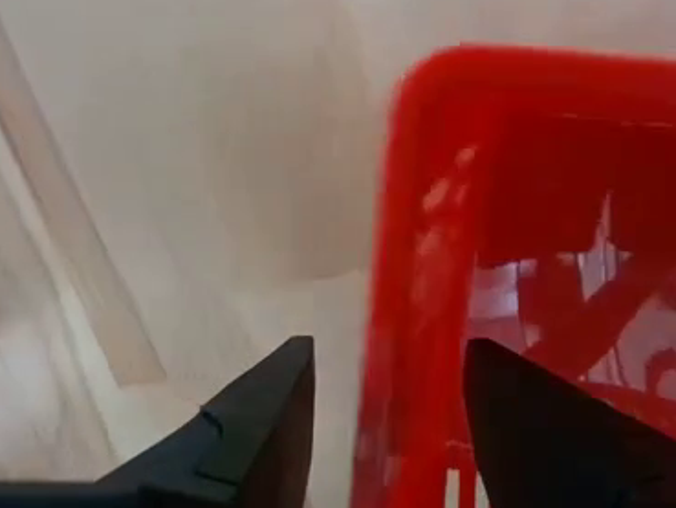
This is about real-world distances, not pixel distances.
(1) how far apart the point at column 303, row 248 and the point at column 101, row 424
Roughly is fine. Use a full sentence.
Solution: The actual distance between the point at column 303, row 248 and the point at column 101, row 424 is close to 10cm.
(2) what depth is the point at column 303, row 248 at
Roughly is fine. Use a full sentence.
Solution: From where the picture was taken, the point at column 303, row 248 is about 15cm away.
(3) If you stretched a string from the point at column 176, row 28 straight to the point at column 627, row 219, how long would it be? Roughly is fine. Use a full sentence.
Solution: A string stretched from the point at column 176, row 28 to the point at column 627, row 219 would measure 11cm.
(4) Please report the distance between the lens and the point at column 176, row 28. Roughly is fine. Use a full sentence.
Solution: Along the camera's viewing axis, the point at column 176, row 28 is 14cm out.
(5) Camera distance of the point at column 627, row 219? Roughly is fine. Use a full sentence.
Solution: Looking through the camera, the point at column 627, row 219 is about 12cm away.
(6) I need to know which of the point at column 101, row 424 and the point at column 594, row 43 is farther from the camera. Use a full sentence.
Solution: Seen from the camera, of the point at column 101, row 424 and the point at column 594, row 43 the further one is the point at column 101, row 424.
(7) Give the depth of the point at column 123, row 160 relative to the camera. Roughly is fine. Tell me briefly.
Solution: The point at column 123, row 160 sits 15cm from the camera.
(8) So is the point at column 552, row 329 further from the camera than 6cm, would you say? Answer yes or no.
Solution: yes
